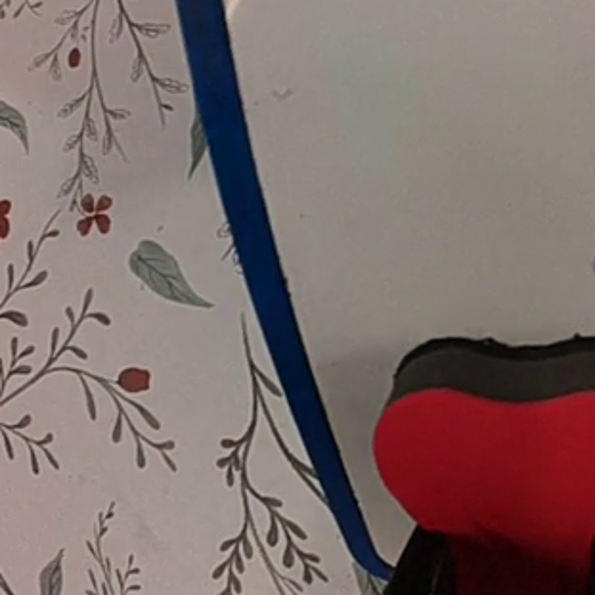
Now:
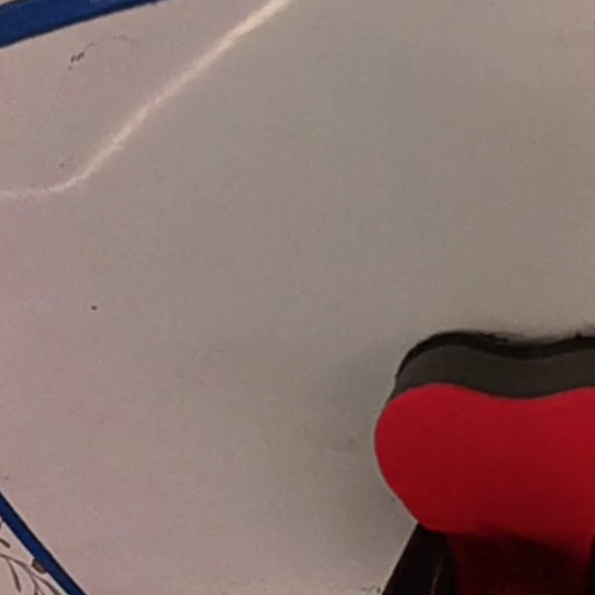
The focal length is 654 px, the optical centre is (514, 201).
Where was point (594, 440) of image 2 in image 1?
moved
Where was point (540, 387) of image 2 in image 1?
on the gripper
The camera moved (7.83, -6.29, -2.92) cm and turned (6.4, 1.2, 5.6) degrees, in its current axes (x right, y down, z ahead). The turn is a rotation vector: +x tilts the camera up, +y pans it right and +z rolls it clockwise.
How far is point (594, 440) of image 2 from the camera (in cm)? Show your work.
In image 1: it moved, so can't triangulate
Estimated depth ~ 7.9 cm
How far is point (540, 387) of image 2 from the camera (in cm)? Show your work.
In image 1: it moves with the camera, so can't triangulate
Estimated depth ~ 8.1 cm
